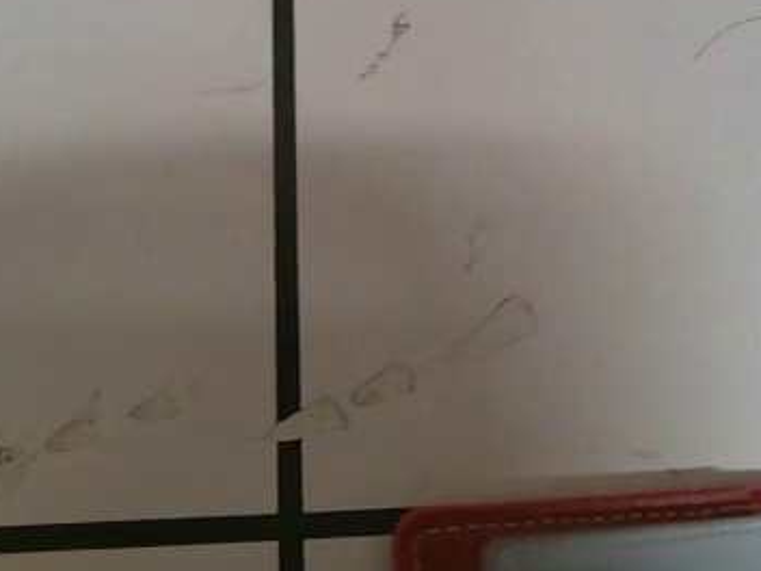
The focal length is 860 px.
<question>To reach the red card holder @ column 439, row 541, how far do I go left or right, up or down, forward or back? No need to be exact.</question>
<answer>11 mm right; 32 mm down; 28 mm forward</answer>
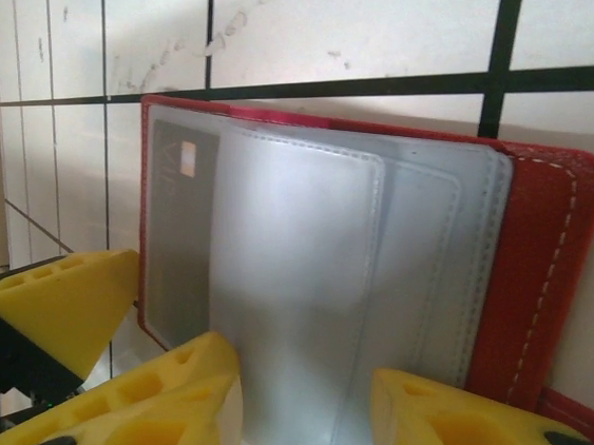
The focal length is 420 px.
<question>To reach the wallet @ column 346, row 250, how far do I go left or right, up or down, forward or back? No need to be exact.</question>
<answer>9 mm right; 28 mm up; 15 mm forward</answer>
